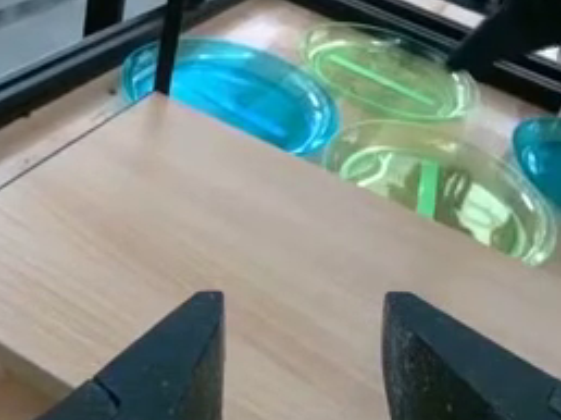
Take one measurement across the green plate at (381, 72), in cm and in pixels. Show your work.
True size ≈ 15.8 cm
Opposite edges: (303, 39), (473, 107)
Size in the image = √((473 - 303)² + (107 - 39)²) = 183 px
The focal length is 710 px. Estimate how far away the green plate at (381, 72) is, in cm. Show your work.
Distance from the camera = focal length × true size / size in the image = 710 × 15.8 / 183 = 61.3 cm
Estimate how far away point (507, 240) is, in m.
0.456
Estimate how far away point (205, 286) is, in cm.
29.7
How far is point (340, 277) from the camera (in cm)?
32.2
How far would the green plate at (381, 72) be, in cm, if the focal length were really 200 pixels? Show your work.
Distance from the camera = focal length × true size / size in the image = 200 × 15.8 / 183 = 17.3 cm
